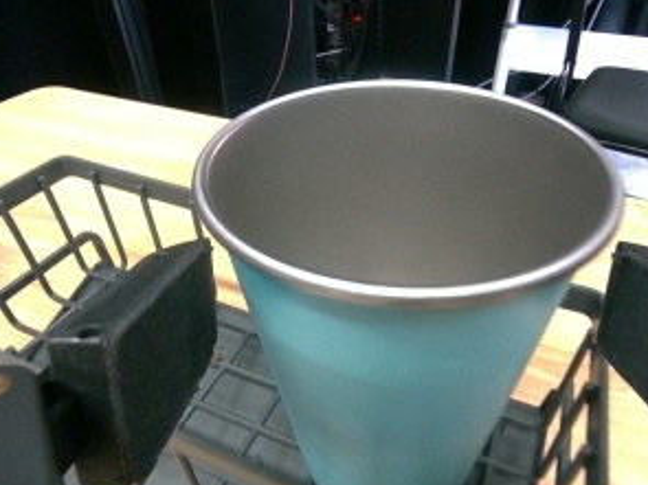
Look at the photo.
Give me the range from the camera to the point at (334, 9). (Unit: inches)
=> 72.5 in
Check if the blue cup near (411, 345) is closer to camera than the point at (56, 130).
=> yes
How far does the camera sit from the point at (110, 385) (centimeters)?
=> 6.4 cm
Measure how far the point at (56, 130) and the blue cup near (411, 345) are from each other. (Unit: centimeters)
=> 50.6 cm
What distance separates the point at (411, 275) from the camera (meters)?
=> 0.147 m
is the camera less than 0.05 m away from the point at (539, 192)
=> no
